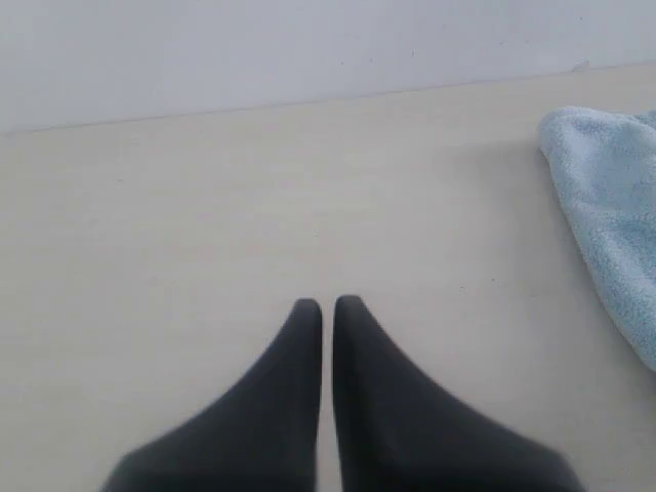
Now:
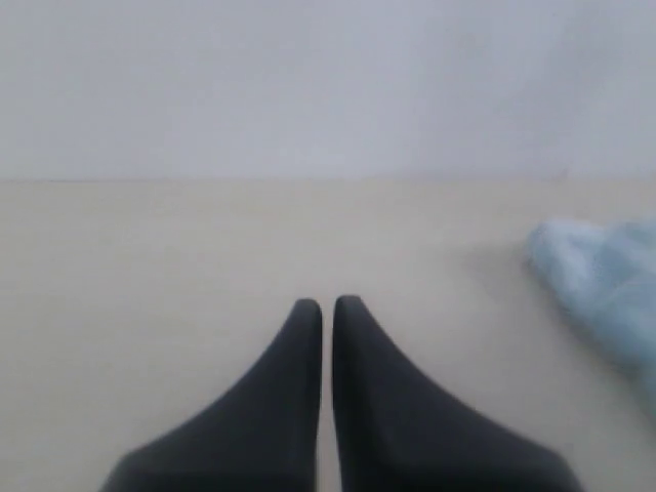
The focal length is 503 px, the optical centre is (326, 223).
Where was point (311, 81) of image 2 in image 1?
out of view
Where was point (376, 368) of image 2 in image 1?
on the gripper
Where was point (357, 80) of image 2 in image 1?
out of view
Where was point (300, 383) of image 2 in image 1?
on the gripper
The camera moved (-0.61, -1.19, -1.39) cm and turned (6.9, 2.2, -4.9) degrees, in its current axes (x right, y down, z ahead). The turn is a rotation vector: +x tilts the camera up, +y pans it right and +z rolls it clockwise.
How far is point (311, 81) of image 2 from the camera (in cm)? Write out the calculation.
Match in image 1: out of view, so can't triangulate
Depth by eye ≈ 43.2 cm
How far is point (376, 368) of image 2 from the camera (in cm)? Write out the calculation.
Match in image 1: it moves with the camera, so can't triangulate
Depth by eye ≈ 8.3 cm
